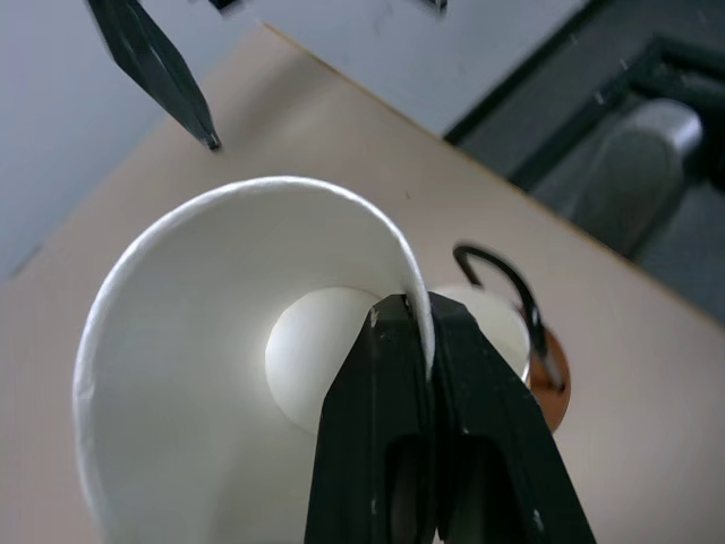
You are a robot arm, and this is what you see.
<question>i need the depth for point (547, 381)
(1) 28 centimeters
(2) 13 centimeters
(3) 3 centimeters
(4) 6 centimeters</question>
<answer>(1) 28 centimeters</answer>
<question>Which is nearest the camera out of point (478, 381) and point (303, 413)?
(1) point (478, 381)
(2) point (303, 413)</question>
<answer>(1) point (478, 381)</answer>
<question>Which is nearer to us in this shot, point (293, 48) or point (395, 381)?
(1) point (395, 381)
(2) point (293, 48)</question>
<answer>(1) point (395, 381)</answer>
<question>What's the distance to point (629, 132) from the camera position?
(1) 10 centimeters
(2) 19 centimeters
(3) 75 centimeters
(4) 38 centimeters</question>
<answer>(4) 38 centimeters</answer>
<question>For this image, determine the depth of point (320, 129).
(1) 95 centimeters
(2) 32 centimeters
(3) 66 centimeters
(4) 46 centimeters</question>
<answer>(4) 46 centimeters</answer>
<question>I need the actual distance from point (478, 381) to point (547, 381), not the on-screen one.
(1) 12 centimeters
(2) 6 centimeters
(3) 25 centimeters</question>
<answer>(3) 25 centimeters</answer>
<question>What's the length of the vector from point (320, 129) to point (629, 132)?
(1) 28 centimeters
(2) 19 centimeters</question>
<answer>(1) 28 centimeters</answer>
